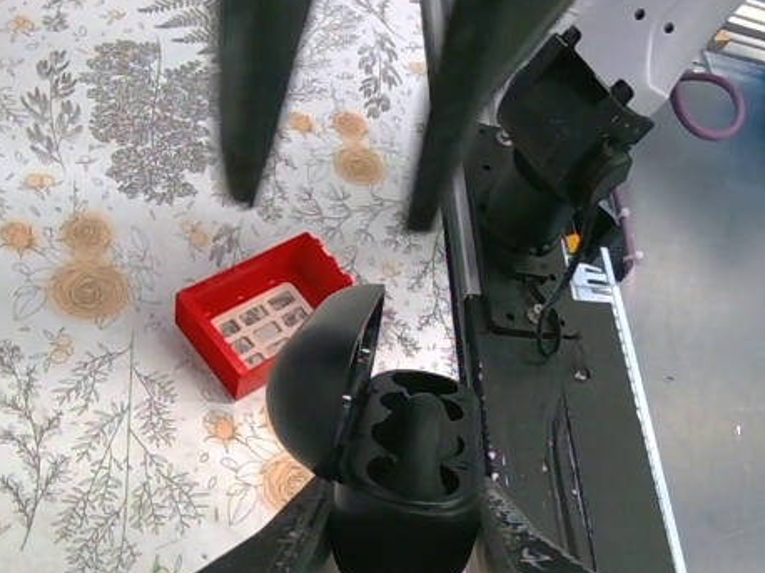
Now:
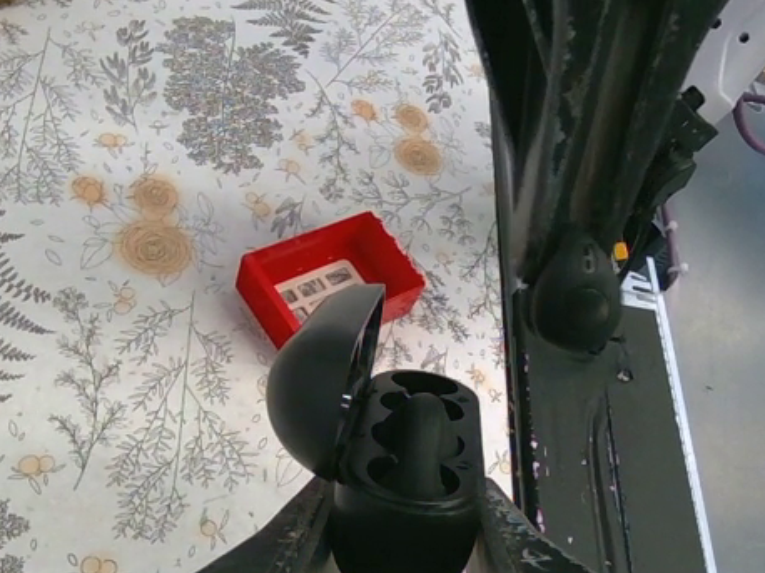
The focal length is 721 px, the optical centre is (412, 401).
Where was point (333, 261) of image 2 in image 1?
[275, 285]
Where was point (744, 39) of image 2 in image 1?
[668, 29]
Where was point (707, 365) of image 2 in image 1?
[667, 354]
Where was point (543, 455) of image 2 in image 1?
[502, 464]
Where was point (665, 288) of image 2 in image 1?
[621, 278]
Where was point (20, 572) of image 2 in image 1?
out of view
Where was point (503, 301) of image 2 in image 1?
[454, 308]
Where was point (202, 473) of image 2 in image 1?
[152, 519]
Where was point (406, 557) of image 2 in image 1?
on the gripper
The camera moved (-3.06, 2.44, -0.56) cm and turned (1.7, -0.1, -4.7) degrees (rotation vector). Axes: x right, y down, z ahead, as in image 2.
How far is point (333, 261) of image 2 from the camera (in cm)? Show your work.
Match in image 1: (275, 285)
Lens distortion: small
Without the rotation = (275, 285) rotated by (-1.7, 0.1, 4.7) degrees = (286, 296)
Parallax in x = 286 - 333 = -47 px
Pixels from centre = 286 - 412 = -126 px
Depth = (focal length * move right - pixels from centre * move ahead) / parallax = (721 * (-3.06) - (-126) * (-0.56)) / (-47) = (-2206.26 - 70.56) / (-47) = -2276.82 / (-47) = 48.4 cm
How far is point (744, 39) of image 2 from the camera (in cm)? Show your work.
Match in image 1: (668, 29)
Lens distortion: small
Without the rotation = (668, 29) rotated by (-1.7, 0.1, 4.7) degrees = (694, 77)
Parallax in x = 694 - 744 = -50 px
Pixels from centre = 694 - 412 = 282 px
Depth = (focal length * move right - pixels from centre * move ahead) / parallax = (721 * (-3.06) - 282 * (-0.56)) / (-50) = (-2206.26 - (-157.92)) / (-50) = -2048.34 / (-50) = 41.0 cm
